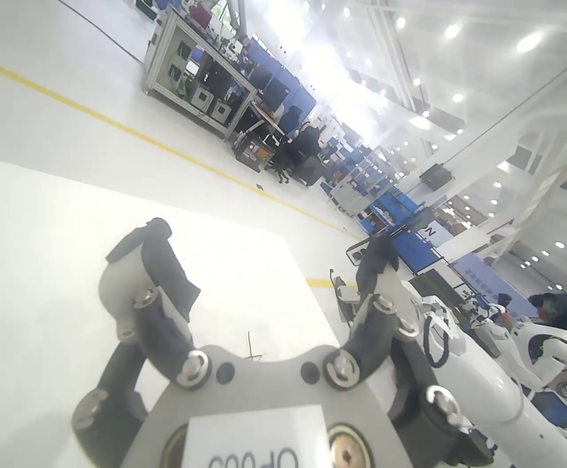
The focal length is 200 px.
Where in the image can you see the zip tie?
(249, 342)

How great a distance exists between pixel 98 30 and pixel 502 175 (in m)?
8.140

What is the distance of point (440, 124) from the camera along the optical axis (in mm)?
6053

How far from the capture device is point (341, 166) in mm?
6219

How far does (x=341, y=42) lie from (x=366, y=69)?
109.7cm

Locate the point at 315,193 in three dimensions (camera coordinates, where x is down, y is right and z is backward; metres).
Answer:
(-1.036, 1.127, -5.169)

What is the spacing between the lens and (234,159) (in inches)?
117.45

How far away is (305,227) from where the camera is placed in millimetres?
3121

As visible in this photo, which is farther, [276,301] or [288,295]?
[288,295]

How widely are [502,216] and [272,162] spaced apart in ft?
18.847

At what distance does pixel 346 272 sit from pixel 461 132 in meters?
5.789

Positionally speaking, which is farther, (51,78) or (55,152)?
(51,78)

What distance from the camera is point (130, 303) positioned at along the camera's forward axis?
0.248 feet

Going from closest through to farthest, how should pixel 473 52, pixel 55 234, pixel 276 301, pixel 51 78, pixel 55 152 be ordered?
pixel 55 234 → pixel 276 301 → pixel 55 152 → pixel 51 78 → pixel 473 52

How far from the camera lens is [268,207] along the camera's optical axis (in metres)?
2.686

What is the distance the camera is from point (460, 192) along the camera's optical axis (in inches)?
214.63

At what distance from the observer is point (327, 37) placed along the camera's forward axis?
5.439 metres

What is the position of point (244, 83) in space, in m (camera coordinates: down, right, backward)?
(-2.099, -0.401, -2.796)
